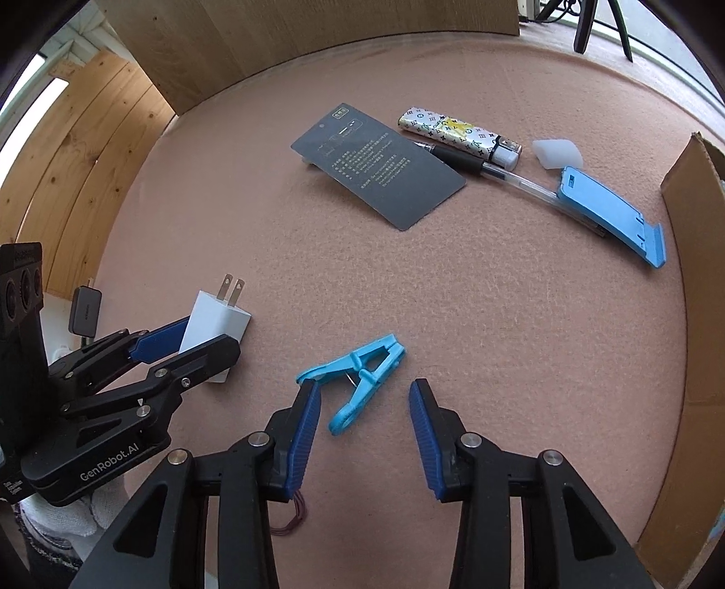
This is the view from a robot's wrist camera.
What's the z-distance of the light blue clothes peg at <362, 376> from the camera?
12.2 centimeters or so.
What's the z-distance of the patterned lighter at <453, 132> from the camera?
13.9 centimeters or so.
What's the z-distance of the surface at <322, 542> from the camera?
11.9 centimeters or so.
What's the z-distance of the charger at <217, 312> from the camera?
14.4 centimeters or so.
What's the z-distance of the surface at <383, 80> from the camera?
18.3 centimeters or so.
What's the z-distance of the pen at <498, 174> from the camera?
13.0 centimeters or so.
